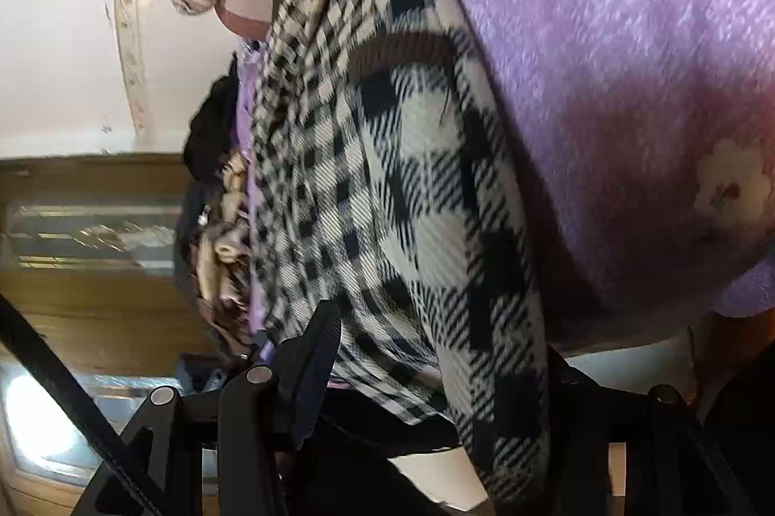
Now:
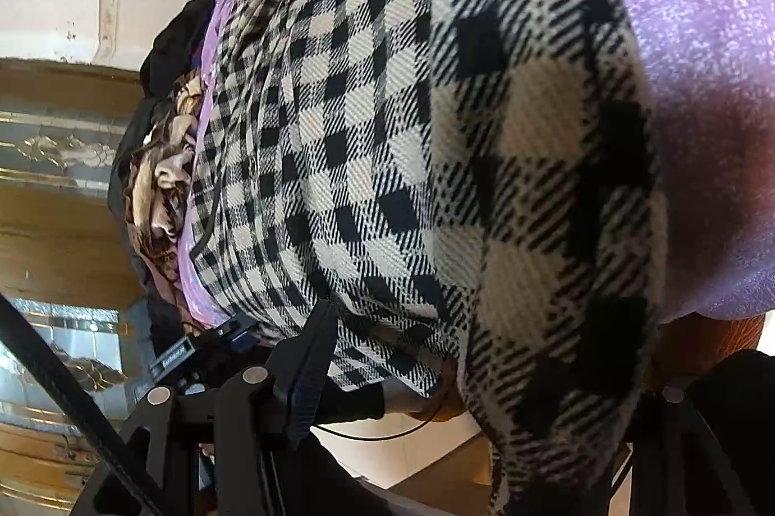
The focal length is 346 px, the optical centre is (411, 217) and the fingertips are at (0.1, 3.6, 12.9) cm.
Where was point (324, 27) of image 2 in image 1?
[325, 135]
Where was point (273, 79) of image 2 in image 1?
[299, 178]
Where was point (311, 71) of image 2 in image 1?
[323, 179]
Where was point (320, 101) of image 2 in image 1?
[334, 205]
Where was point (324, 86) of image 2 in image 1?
[335, 191]
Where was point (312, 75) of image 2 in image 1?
[324, 182]
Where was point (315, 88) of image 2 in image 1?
[328, 193]
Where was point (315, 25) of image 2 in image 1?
[319, 134]
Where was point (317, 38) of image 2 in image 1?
[322, 146]
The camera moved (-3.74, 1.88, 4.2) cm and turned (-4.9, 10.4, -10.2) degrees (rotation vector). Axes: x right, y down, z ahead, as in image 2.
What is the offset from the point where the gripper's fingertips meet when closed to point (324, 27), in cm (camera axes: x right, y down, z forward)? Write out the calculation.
Same point in image 1: (325, 135)
Lens distortion: too large to triangulate
Estimated depth ≈ 15.5 cm
Right of the camera ≈ -4.5 cm
Down from the camera ≈ -9.8 cm
From the fingertips = (right, down, depth) − fingertips = (-4.5, -9.8, 15.5) − (0.1, 3.6, 12.9) = (-4.6, -13.4, 2.6) cm
Between the fingers? no
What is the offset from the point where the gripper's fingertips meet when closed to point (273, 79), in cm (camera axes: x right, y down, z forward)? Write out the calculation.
Same point in image 1: (299, 178)
Lens distortion: too large to triangulate
Estimated depth ≈ 19.3 cm
Right of the camera ≈ -8.7 cm
Down from the camera ≈ -8.7 cm
From the fingertips = (right, down, depth) − fingertips = (-8.7, -8.7, 19.3) − (0.1, 3.6, 12.9) = (-8.8, -12.3, 6.4) cm
Between the fingers? no
